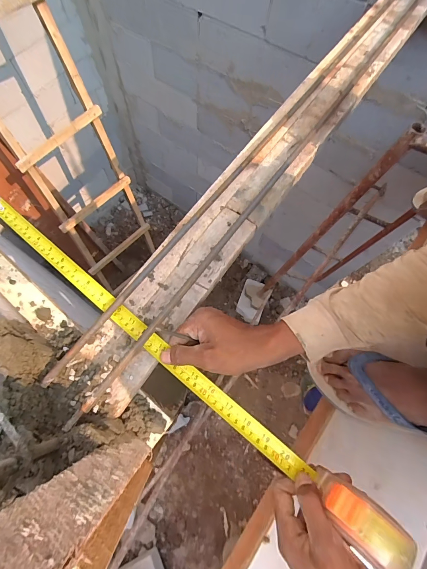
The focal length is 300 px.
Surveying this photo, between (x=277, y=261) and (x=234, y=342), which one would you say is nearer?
(x=234, y=342)

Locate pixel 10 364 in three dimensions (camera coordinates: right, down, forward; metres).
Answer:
(-0.209, 0.080, 0.298)

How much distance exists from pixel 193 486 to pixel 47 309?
2.004 metres

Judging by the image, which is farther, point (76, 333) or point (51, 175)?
point (51, 175)

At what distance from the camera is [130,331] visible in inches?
14.61

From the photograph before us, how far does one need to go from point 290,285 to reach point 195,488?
60.43 inches

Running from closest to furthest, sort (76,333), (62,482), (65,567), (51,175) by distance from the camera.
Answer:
(65,567) < (62,482) < (76,333) < (51,175)

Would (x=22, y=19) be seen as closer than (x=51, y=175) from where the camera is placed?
Yes

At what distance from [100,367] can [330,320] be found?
0.273 m

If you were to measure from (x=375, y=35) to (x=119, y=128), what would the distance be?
1.809 meters

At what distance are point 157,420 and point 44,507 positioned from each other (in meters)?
0.234

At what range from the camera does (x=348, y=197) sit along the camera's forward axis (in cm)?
105.7

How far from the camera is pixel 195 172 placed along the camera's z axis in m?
1.921

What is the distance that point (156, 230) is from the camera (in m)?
2.473

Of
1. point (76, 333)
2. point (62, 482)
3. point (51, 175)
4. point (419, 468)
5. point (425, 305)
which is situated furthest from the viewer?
point (51, 175)

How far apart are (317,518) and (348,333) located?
0.172 m

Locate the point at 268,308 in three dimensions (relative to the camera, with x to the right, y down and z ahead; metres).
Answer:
(0.401, 0.160, 2.313)

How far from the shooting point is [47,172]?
6.033ft

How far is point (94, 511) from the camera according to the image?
7.41 inches

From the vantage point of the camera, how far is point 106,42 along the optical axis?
1.391 meters

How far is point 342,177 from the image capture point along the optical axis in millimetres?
1254

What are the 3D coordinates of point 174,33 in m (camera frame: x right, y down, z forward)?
(-0.177, -1.142, 1.211)

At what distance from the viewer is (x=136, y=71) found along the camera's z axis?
139.8 centimetres
